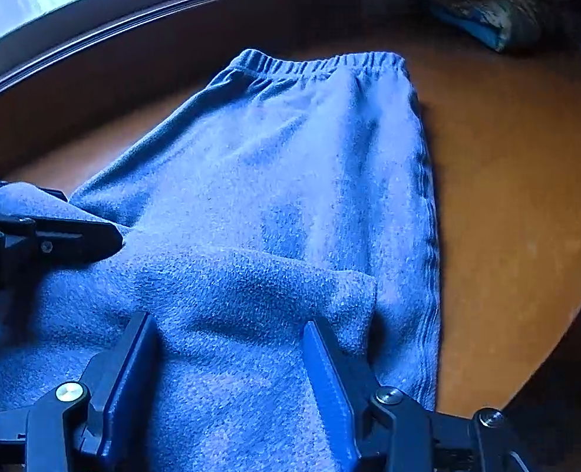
**Question:** So how far away from us is the spot at pixel (143,19) in this picture in centimetres?
**Answer:** 32.5 cm.

**Question:** What depth would a depth sensor at the camera report for the spot at pixel (108,405) in centimetres?
**Answer:** 6.9 cm.

**Question:** For this image, determine the depth of the spot at pixel (274,305). In centimetres, please.
**Answer:** 13.2 cm.

**Question:** between the spot at pixel (484,178) and the spot at pixel (39,462) which is further from camera
**Answer:** The spot at pixel (484,178).

**Question:** Looking at this photo, what's the depth of the spot at pixel (27,168) in centimetres?
**Answer:** 29.0 cm.

